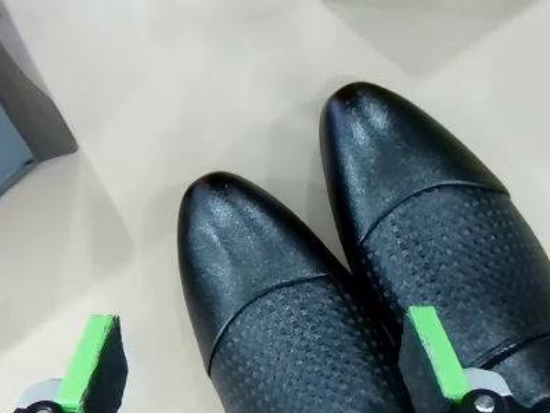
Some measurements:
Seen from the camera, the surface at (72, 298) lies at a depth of 26.0 cm.
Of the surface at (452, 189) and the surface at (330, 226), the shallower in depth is the surface at (452, 189).
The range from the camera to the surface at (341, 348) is 19.1 cm.
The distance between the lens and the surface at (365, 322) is 20.0 cm.
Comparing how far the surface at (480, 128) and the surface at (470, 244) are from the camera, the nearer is the surface at (470, 244).
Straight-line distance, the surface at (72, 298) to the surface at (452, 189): 20.4 cm.
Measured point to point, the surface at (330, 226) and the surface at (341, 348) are 7.8 cm apart.
